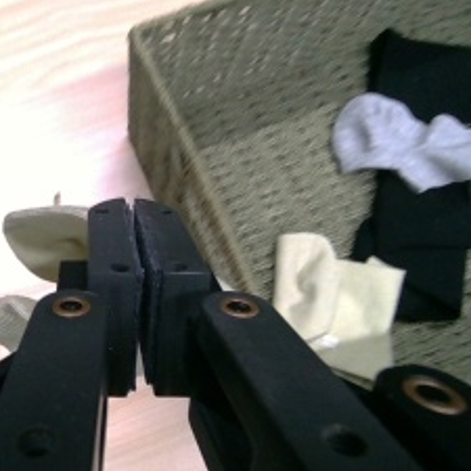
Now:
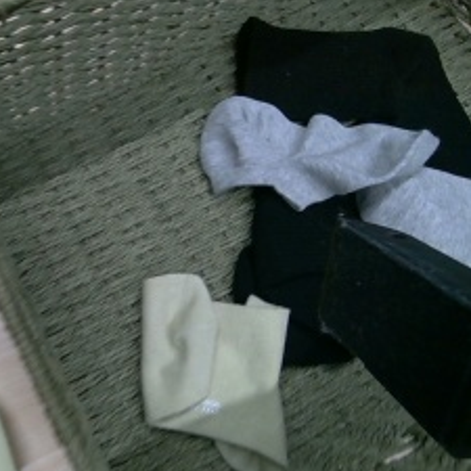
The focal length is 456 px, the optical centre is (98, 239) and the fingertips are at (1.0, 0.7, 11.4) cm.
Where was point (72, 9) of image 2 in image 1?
[262, 10]
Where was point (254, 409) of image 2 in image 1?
[367, 347]
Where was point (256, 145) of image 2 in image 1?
[386, 135]
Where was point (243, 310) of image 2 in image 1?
[364, 267]
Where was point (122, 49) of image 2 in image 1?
[281, 46]
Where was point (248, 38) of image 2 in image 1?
[383, 45]
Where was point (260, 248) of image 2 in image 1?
[380, 220]
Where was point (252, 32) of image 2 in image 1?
[387, 41]
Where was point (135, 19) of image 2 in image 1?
[300, 22]
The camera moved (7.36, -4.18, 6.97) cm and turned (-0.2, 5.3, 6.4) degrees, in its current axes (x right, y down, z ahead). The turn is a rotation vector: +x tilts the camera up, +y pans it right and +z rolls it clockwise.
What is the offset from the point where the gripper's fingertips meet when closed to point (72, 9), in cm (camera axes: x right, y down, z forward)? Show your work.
Match in image 1: (262, 10)
Lens distortion: small
Without the rotation = (262, 10) rotated by (0.2, -5.3, -6.4) degrees = (190, 0)
Disparity in x = 190 - 72 = 118 px
Pixels from centre = 190 - 98 = 92 px
Depth = (focal length * move right - pixels from centre * move ahead) / disparity = (456 * 7.36 - 92 * 6.97) / 118 = (3356.16 - 641.24) / 118 = 2714.92 / 118 = 23.0 cm
Right of the camera = (x - centre x) * depth / focal length = (72 - 98) * 23.0 / 456 = -1.3 cm
Down from the camera = (y - centre y) * depth / focal length = (9 - 239) * 23.0 / 456 = -11.6 cm
From the fingertips = (right, down, depth) - fingertips = (-1.3, -11.6, 23.0) - (1.0, 0.7, 11.4) = (-2.3, -12.3, 11.6) cm
Is that point where the fingertips would close? no
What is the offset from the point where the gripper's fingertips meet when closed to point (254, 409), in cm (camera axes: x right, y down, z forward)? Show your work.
Match in image 1: (367, 347)
Lens distortion: small
Without the rotation = (367, 347) rotated by (0.2, -5.3, -6.4) degrees = (322, 313)
Disparity in y = 313 - 409 = -96 px
Pixels from centre = 313 - 239 = 74 px
Depth = (focal length * move down - pixels from centre * move ahead) / disparity = (456 * (-4.18) - 74 * 6.97) / (-96) = (-1906.08 - 515.78) / (-96) = -2421.86 / (-96) = 25.2 cm
Right of the camera = (x - centre x) * depth / focal length = (254 - 98) * 25.2 / 456 = 8.6 cm
Down from the camera = (y - centre y) * depth / focal length = (409 - 239) * 25.2 / 456 = 9.4 cm
From the fingertips = (right, down, depth) - fingertips = (8.6, 9.4, 25.2) - (1.0, 0.7, 11.4) = (7.6, 8.7, 13.8) cm
Is that point where the fingertips would close? no
